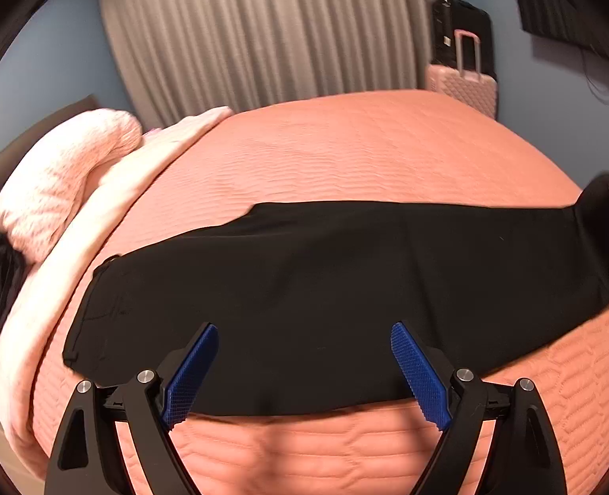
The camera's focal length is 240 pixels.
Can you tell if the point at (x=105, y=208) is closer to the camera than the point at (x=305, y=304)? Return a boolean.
false

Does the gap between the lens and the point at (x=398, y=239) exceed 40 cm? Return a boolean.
false

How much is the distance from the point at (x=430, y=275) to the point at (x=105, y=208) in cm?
68.8 cm

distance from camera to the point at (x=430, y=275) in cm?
22.8 cm

